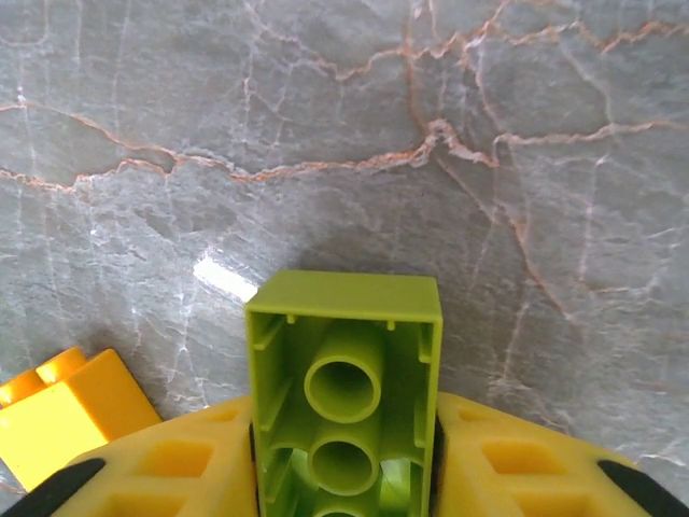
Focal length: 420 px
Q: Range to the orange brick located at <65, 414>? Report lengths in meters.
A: 0.094
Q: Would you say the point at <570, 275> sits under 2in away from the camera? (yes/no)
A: no
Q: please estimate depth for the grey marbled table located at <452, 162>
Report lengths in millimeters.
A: 79
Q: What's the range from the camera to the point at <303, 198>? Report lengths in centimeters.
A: 8.6
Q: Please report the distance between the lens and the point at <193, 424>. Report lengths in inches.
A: 2.9
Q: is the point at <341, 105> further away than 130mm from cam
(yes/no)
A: no
